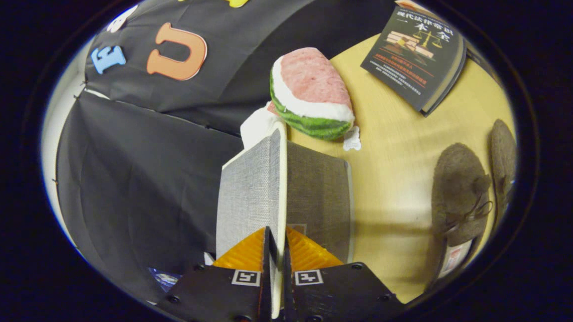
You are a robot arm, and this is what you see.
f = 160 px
Query: whether the white tag at column 352, row 140 is farther from the viewer than the spot at pixel column 258, row 96
Result: no
Query: Can you tell if the light wooden table at column 395, row 150 is more than 10cm away from the camera?
Result: yes
Query: How far away does the watermelon-slice plush at column 311, row 92 sit from the point where this was shot? Report lengths in centimeters. Just the number.
Result: 24.4
